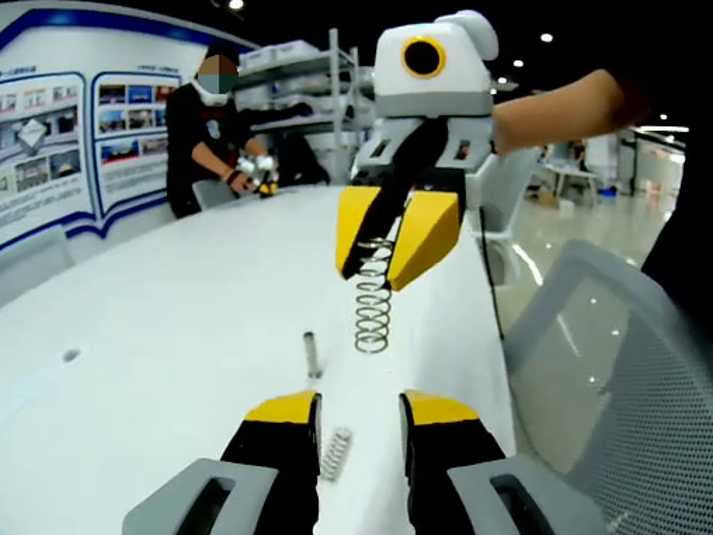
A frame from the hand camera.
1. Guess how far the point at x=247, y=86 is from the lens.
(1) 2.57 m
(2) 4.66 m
1
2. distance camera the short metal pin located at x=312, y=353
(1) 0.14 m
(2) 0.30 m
2
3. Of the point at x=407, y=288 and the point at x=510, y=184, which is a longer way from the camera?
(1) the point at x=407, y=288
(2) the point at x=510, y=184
2
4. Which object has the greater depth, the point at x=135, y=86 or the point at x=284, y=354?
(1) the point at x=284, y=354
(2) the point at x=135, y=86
2
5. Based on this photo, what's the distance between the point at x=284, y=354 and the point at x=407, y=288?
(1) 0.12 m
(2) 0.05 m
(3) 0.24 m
3
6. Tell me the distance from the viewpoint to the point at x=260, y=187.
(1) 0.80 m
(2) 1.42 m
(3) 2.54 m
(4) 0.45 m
2
